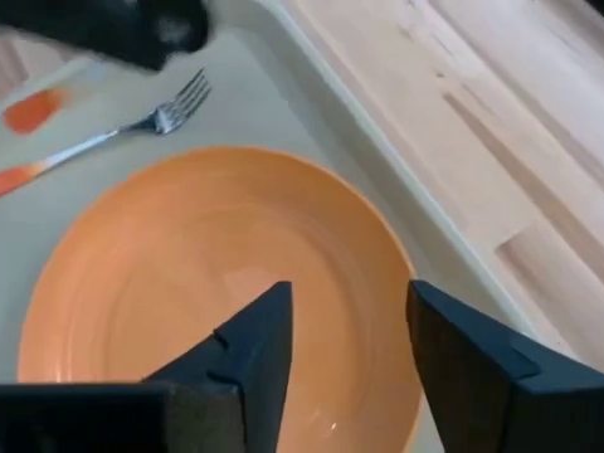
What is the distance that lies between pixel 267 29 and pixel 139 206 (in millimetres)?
169

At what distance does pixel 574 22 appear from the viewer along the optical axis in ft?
1.011

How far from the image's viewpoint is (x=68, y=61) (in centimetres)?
35.6

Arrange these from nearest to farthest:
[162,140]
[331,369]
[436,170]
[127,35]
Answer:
[127,35]
[331,369]
[436,170]
[162,140]

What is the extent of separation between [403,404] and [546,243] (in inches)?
5.73

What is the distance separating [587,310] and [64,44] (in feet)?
1.074

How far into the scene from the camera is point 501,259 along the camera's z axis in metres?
0.269

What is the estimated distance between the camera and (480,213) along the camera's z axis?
279mm

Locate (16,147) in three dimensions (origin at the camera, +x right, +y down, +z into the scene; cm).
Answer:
(-22.4, -6.2, 32.8)

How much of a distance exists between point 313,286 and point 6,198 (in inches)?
9.84

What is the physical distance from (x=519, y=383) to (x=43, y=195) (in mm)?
352

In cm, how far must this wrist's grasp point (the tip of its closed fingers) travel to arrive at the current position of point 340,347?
16.1

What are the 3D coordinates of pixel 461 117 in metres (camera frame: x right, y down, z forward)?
(0.118, -0.081, 0.299)

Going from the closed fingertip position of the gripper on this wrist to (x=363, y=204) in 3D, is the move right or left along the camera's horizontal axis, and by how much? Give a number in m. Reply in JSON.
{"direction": "right", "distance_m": 0.023}

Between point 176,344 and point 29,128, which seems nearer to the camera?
point 176,344

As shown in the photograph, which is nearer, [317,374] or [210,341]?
[210,341]

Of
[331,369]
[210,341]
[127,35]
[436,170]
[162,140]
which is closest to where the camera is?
[210,341]

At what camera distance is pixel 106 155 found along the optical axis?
323 mm

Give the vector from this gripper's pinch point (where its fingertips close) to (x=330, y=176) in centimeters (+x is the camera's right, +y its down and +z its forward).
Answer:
(0.4, -5.1, 15.3)

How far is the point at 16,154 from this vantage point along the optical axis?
327 millimetres

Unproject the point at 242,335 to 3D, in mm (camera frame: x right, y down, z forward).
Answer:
(-11, 19, 73)

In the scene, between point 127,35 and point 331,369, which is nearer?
point 127,35

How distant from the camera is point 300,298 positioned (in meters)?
0.271

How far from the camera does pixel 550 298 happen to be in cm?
25.9

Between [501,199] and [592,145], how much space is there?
7.7 cm

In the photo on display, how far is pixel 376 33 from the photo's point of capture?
1.075ft

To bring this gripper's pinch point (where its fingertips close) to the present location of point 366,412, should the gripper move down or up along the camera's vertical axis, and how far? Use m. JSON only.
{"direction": "down", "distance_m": 0.091}
